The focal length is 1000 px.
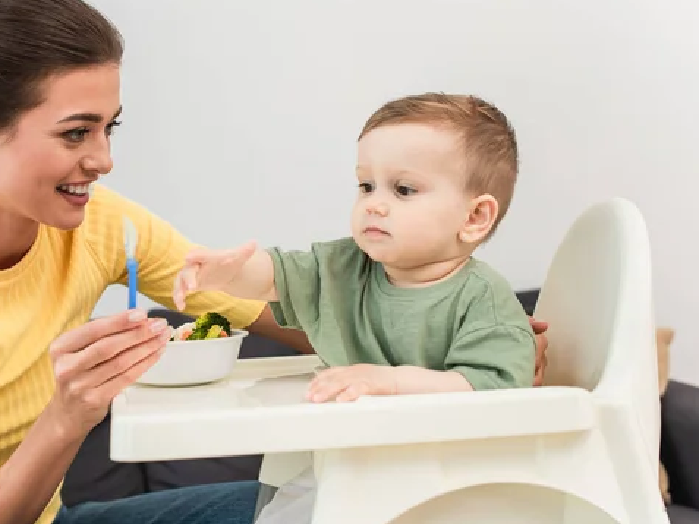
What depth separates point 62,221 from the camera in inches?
46.5

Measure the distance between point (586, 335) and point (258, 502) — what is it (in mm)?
401

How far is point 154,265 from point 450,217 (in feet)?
1.79

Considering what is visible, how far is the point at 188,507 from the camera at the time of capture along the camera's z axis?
52.6 inches

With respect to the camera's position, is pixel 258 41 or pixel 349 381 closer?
pixel 349 381

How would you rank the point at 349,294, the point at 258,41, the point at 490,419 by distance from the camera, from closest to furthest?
the point at 490,419
the point at 349,294
the point at 258,41

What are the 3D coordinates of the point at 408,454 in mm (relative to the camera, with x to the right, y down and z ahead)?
(47, 154, 805)

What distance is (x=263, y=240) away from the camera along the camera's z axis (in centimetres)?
230

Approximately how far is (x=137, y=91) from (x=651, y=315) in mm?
1519

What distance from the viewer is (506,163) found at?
3.54ft

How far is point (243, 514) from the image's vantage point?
4.31 ft

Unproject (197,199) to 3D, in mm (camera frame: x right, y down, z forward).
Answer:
(-343, -140, 2250)

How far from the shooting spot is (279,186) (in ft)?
7.56

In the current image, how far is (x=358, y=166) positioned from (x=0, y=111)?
1.44 ft

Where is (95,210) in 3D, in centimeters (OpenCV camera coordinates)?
(-35, -7, 138)

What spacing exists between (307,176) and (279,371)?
126 centimetres

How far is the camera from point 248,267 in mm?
1022

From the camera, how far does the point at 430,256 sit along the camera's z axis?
1029mm

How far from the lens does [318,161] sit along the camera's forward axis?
7.60 feet

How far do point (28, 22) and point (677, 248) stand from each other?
5.61 feet

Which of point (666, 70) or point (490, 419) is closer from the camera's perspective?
point (490, 419)

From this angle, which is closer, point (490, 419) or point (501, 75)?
point (490, 419)

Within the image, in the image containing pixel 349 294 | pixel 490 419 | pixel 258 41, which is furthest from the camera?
pixel 258 41
